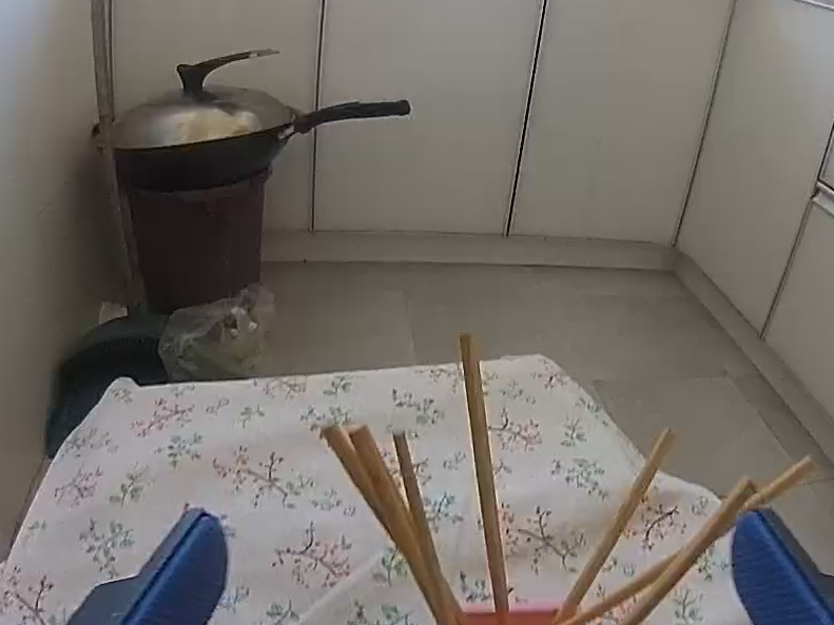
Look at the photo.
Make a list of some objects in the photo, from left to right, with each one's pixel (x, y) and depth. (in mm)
black wok with lid: [200, 136]; 815 mm
brown bucket: [204, 246]; 940 mm
clear plastic bag: [217, 339]; 828 mm

